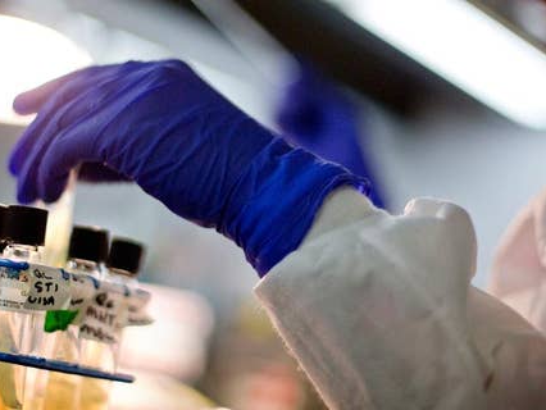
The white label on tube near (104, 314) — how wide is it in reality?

about 24 mm

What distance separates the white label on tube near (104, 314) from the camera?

about 670 mm

